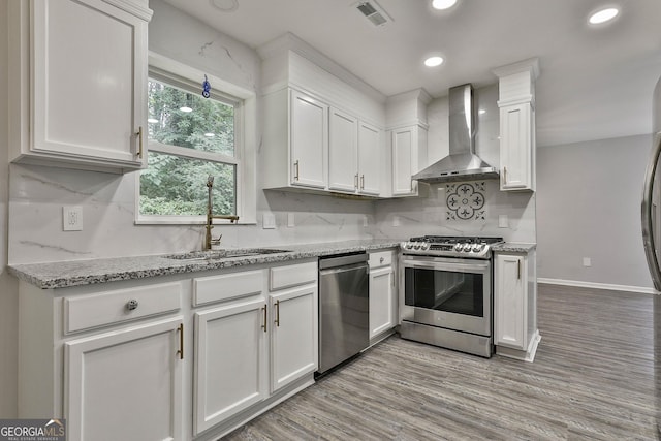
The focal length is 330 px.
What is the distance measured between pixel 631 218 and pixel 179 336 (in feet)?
21.8

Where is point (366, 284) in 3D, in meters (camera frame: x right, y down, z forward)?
(0.30, 0.54, 2.82)

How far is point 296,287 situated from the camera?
7.20 feet

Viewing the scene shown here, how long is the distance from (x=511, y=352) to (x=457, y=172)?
1.68 m

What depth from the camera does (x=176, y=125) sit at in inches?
93.7

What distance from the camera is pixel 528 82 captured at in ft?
9.93

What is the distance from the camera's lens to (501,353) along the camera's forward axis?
2.89 meters

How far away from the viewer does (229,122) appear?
9.05ft

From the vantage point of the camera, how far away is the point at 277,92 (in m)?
2.71

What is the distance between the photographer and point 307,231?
324 cm

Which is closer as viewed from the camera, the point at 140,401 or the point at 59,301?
the point at 59,301

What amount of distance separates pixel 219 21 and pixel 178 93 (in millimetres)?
592

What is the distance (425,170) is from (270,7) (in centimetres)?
212

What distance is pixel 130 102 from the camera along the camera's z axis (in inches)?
66.7

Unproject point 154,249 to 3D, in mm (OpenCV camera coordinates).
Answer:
(-1103, 181, 2084)

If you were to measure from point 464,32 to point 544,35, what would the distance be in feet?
2.11

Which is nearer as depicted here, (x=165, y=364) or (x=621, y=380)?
(x=165, y=364)

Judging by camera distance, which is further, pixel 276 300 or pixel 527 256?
pixel 527 256

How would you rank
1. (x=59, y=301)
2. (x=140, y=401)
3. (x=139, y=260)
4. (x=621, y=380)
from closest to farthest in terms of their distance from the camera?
(x=59, y=301)
(x=140, y=401)
(x=139, y=260)
(x=621, y=380)

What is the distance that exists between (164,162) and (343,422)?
6.63ft

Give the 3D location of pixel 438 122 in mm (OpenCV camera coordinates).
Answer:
(1251, -1137, 3857)

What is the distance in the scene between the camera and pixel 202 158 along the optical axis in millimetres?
2492

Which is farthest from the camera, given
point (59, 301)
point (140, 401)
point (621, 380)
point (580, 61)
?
point (580, 61)
